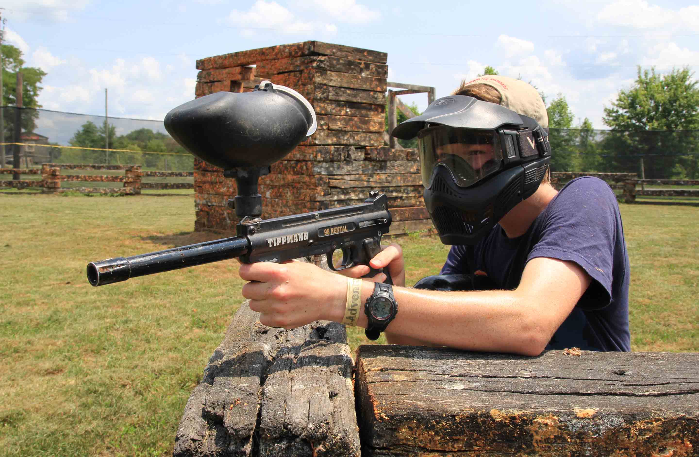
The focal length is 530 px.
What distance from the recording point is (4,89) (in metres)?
44.9

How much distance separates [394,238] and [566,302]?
25.9 ft

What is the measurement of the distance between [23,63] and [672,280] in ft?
184

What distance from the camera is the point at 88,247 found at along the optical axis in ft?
29.4

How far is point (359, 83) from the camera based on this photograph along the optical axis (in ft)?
28.0

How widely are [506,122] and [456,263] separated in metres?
0.97

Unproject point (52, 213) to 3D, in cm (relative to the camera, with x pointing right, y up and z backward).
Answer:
(-766, 38, -1362)

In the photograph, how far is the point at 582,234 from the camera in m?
1.81

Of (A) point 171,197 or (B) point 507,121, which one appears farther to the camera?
(A) point 171,197

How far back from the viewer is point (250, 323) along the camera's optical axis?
7.56 feet

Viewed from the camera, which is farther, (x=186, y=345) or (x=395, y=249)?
(x=186, y=345)

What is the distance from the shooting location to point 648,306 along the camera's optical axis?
6.01m

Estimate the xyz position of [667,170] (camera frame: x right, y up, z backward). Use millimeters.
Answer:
(13528, 2474, -22531)

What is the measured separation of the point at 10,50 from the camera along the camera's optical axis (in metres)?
48.1

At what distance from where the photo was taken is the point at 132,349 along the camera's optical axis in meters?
4.57

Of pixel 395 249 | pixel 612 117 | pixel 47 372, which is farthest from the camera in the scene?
pixel 612 117

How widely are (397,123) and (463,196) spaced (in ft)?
51.6

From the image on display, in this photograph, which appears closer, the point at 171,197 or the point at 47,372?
the point at 47,372

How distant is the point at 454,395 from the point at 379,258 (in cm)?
96

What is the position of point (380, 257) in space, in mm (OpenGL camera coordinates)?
(137, -126, -2340)

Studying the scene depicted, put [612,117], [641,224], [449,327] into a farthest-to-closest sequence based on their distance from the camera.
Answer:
[612,117] > [641,224] > [449,327]

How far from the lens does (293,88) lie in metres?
8.24

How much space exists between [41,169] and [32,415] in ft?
68.8
